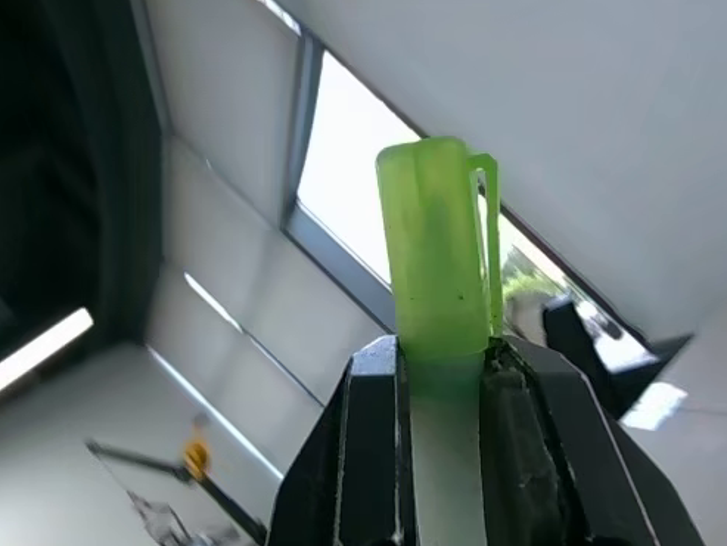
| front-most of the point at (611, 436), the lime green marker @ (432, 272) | point at (611, 436) |
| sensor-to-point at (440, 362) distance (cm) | 9.3 |
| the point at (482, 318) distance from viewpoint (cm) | 9.1 |
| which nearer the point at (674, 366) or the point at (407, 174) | point at (407, 174) |
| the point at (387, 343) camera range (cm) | 9.7 |
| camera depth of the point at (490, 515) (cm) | 8.4 |
